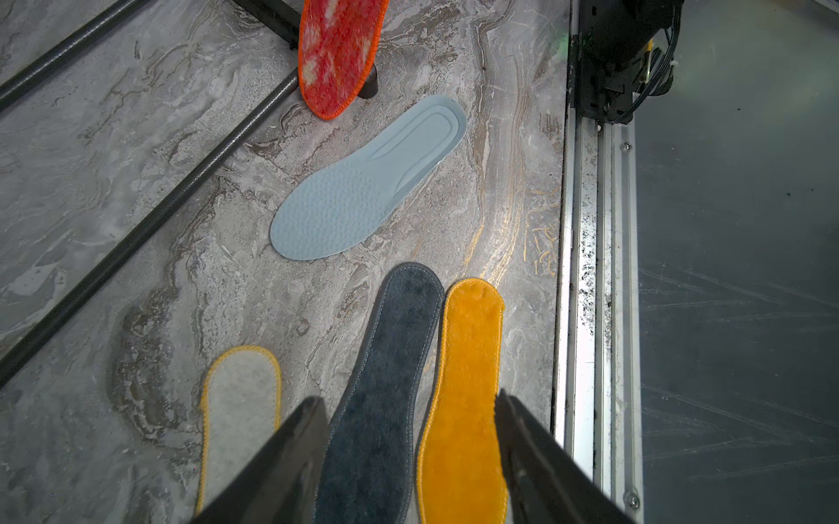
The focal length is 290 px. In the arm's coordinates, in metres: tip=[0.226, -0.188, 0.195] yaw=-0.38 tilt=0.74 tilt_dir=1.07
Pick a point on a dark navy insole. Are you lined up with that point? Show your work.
Dark navy insole: at (385, 385)
Going straight down, the gripper lands at: (392, 360)
Gap right in the image ~ -0.006 m
Gap up in the image ~ -0.020 m
Image right, in the arm's axes = (cos(yaw), sin(yaw)) = (cos(-0.38), sin(-0.38)) = (0.929, -0.371)
Image up, in the arm's axes = (-sin(yaw), cos(yaw)) = (0.371, 0.929)
Move = gap right * image right + gap up * image up = -0.006 * (0.929, -0.371) + (-0.020) * (0.371, 0.929) = (-0.013, -0.016) m
New position = tip + move = (0.226, -0.188) + (-0.013, -0.016) = (0.213, -0.204) m
Distance to move = sqrt((-0.013)**2 + (-0.016)**2) = 0.021 m
Lined up (within 0.02 m)? 0.021 >= 0.02, so no
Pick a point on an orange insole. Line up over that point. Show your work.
Orange insole: at (464, 385)
Going straight down, the gripper lands at: (392, 360)
Gap right in the image ~ 0.066 m
Gap up in the image ~ -0.021 m
Image right, in the arm's axes = (cos(yaw), sin(yaw)) = (cos(-0.38), sin(-0.38)) = (0.929, -0.371)
Image up, in the arm's axes = (-sin(yaw), cos(yaw)) = (0.371, 0.929)
Move = gap right * image right + gap up * image up = 0.066 * (0.929, -0.371) + (-0.021) * (0.371, 0.929) = (0.054, -0.044) m
New position = tip + move = (0.226, -0.188) + (0.054, -0.044) = (0.280, -0.232) m
Distance to move = sqrt(0.054**2 + (-0.044)**2) = 0.070 m
Lined up before moving (within 0.02 m)? 0.070 >= 0.02, so no
